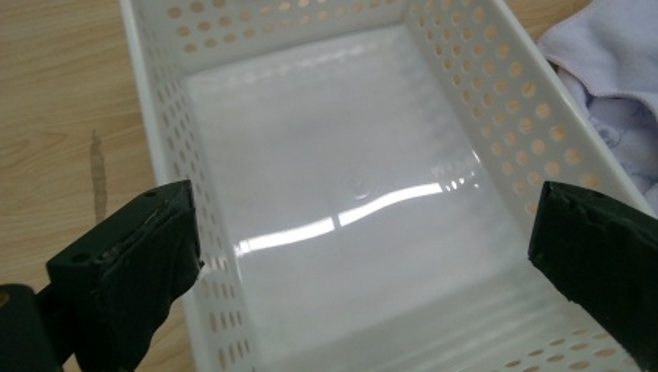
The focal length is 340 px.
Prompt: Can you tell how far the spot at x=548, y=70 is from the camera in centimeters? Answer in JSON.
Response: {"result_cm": 18.0}

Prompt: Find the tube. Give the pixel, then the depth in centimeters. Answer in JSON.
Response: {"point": null, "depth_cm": null}

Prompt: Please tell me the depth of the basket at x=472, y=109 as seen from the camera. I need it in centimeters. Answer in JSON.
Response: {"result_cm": 24.5}

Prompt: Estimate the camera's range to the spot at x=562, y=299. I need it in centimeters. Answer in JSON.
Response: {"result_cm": 21.8}

